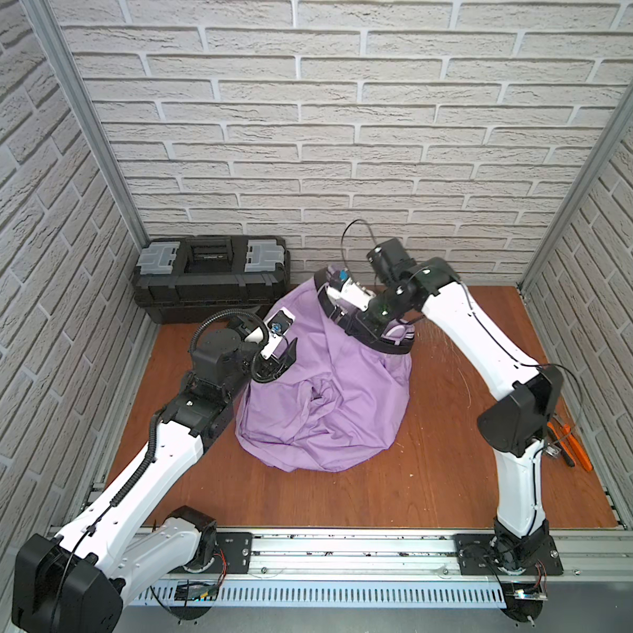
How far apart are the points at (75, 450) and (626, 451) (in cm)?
123.5
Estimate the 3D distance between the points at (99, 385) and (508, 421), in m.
0.92
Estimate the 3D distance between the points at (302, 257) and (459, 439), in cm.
68.1
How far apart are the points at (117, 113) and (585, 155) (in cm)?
112.1
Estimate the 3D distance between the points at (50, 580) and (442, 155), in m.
1.06
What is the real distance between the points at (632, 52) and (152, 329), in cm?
132.8
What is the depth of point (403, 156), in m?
0.95
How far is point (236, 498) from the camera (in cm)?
82.8
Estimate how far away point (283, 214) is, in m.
1.09
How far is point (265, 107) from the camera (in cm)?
85.7
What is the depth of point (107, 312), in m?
0.97
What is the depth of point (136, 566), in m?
0.50
